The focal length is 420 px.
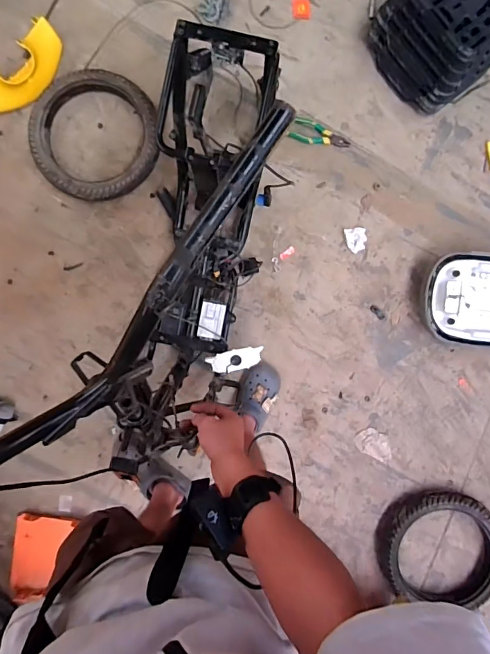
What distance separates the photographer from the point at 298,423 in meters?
1.29

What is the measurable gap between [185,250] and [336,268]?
0.99 m

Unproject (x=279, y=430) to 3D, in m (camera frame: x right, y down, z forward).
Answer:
(0.106, 0.312, 1.275)

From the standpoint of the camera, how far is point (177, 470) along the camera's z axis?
4.140 ft

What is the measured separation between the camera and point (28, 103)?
4.077ft

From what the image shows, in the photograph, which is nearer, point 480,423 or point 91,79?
point 91,79

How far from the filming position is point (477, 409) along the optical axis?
132.3 centimetres

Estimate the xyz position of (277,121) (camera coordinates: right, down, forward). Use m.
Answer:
(0.027, -0.171, 0.350)

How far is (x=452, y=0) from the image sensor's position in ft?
3.50

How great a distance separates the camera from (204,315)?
1199 millimetres

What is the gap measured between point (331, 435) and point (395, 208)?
0.73m

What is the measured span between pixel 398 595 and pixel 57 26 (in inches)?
77.47

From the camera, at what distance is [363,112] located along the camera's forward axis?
1.29 metres

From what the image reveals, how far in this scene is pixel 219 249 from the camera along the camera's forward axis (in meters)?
1.20

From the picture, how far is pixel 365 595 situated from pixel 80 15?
1.95 m

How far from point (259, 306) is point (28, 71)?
934 millimetres

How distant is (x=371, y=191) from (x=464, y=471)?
92.8cm

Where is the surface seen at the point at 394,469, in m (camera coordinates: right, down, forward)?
(0.460, 0.439, 1.294)

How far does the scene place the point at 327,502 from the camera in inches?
51.40
